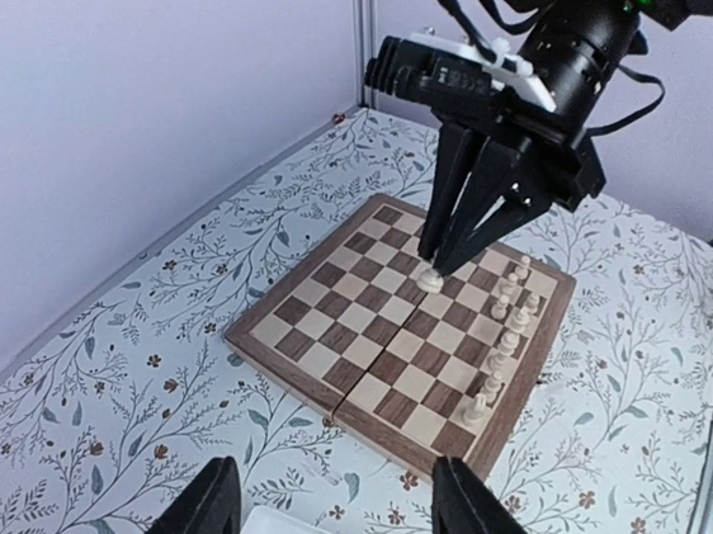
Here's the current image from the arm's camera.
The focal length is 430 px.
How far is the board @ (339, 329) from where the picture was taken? 42.9 cm
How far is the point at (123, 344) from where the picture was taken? 44.3 cm
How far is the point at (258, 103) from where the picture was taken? 63.4 cm
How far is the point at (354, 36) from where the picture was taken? 75.3 cm
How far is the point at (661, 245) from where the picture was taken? 54.1 cm
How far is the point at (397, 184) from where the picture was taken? 63.2 cm
